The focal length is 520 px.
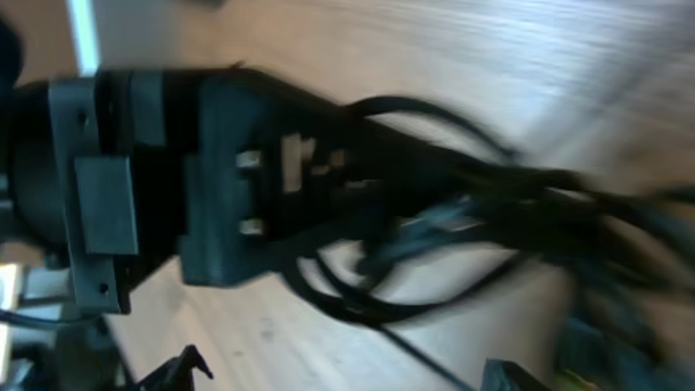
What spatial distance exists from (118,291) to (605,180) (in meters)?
0.213

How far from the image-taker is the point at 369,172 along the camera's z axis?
0.163 metres

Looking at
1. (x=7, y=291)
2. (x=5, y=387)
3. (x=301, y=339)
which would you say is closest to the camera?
(x=301, y=339)

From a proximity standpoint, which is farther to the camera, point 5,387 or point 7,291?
point 5,387

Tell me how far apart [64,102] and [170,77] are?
1.03 inches

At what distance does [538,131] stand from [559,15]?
5.9cm

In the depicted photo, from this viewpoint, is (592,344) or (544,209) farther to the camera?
(592,344)

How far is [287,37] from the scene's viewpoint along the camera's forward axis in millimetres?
435

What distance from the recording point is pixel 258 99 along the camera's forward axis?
0.490 ft

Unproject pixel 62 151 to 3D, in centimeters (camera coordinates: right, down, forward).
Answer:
(-7.1, -1.1, 12.8)

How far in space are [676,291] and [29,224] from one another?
0.817 ft

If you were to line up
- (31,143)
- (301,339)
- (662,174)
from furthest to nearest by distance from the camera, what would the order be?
(301,339), (662,174), (31,143)

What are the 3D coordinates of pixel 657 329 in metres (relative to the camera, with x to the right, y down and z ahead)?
(0.135, 0.059, 0.224)

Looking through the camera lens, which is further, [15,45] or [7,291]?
[7,291]

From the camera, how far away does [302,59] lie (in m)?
0.417

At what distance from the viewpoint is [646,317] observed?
22.8 cm

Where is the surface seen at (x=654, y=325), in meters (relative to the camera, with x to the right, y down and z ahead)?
(0.134, 0.057, 0.225)

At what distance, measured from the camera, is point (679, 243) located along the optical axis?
21.8cm

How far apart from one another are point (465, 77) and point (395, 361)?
0.185 m

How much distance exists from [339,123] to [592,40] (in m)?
0.159

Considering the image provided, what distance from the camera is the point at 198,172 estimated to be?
0.500 feet

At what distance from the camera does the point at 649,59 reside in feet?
0.752

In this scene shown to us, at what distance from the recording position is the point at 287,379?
0.423 m
